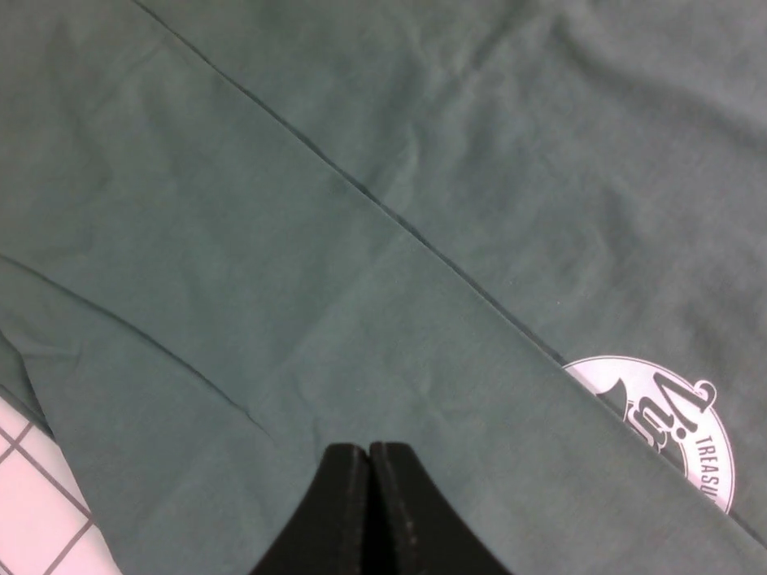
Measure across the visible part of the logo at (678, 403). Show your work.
Actual size: about 3.2 cm
Edges: (646, 440), (700, 379)
Size in the image = sqrt((700 - 646)^2 + (440 - 379)^2) = 81 px
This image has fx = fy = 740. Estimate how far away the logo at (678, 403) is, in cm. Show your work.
Distance from the camera = focal length * actual size / size in the image = 740 * 3.2 / 81 = 29.2 cm
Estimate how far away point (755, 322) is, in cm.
28.9
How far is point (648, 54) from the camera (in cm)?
31.7
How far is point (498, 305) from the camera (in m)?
0.305
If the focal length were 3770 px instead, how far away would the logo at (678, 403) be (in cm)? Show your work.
Distance from the camera = focal length * actual size / size in the image = 3770 * 3.2 / 81 = 148.9 cm
